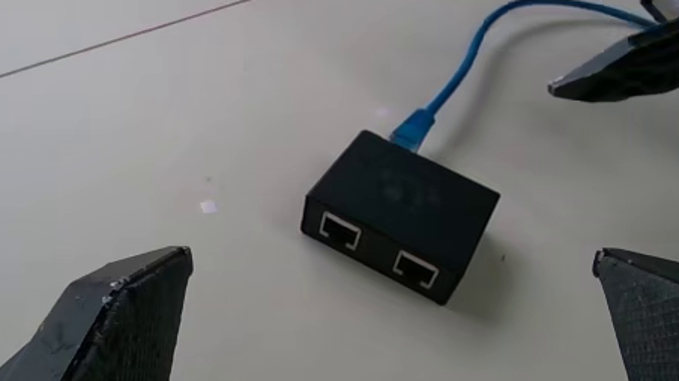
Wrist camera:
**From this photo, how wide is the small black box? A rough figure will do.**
about 59mm

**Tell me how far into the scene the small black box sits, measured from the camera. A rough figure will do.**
about 206mm

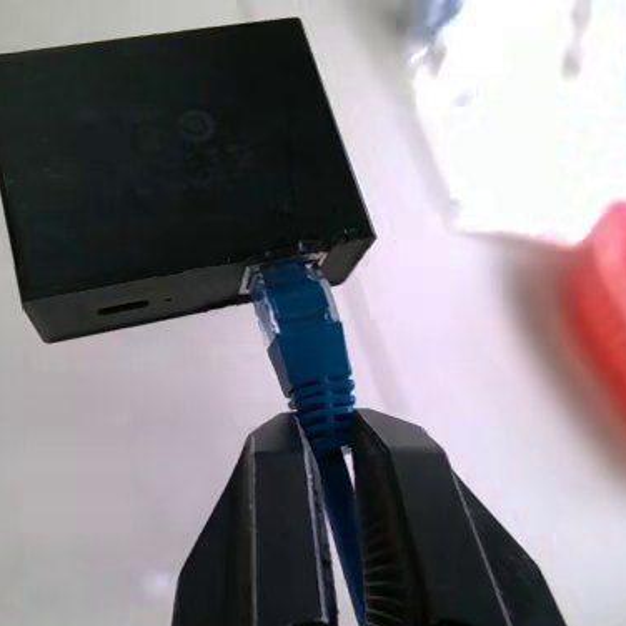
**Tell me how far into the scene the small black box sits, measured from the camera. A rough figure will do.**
about 98mm

